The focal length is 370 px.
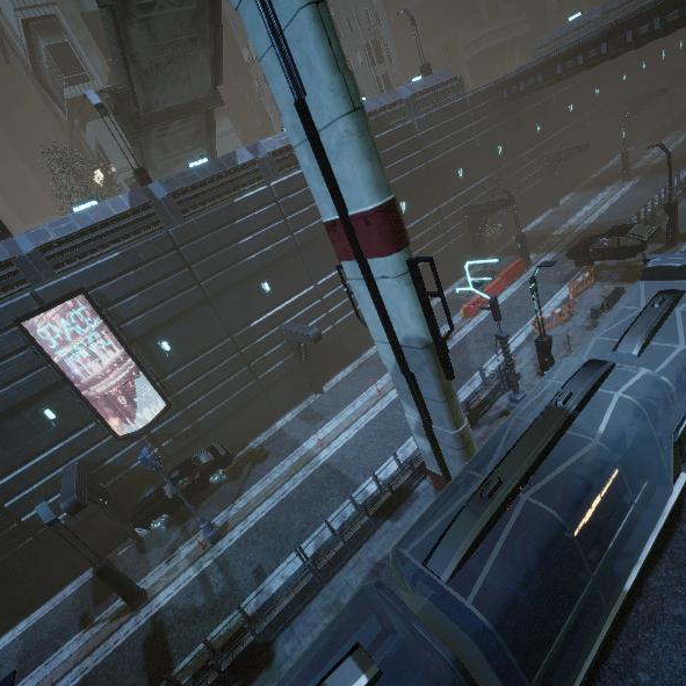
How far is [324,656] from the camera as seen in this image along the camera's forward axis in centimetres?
1022

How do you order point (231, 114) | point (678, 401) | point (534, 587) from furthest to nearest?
point (231, 114) → point (678, 401) → point (534, 587)

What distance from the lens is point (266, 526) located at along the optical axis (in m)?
15.3

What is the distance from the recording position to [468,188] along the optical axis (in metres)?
29.5

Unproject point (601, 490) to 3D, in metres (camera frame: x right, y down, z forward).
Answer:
(4.74, 2.72, 6.78)

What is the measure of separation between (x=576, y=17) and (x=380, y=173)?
43.7 metres

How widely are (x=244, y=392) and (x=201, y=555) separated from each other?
8211 mm

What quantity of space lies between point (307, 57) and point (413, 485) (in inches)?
519

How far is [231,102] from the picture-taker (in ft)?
157

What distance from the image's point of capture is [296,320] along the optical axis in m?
22.2

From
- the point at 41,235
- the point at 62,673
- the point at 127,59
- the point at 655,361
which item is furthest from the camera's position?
the point at 127,59

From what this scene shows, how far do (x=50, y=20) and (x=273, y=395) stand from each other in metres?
34.6

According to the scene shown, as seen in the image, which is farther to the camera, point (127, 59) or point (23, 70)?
point (23, 70)

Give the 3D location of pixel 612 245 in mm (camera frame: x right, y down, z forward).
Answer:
(15886, -5717, 22290)

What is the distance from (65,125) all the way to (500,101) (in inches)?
1604

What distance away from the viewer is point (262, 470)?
18.7 m

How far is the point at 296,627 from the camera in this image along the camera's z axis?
11.2 meters

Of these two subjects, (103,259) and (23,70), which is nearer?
(103,259)

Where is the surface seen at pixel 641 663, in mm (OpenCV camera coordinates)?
(6973, 7513, 8527)

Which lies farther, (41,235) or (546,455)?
(41,235)

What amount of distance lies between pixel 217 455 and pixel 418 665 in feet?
43.4

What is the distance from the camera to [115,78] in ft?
100

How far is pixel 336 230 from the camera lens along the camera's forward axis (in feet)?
30.7
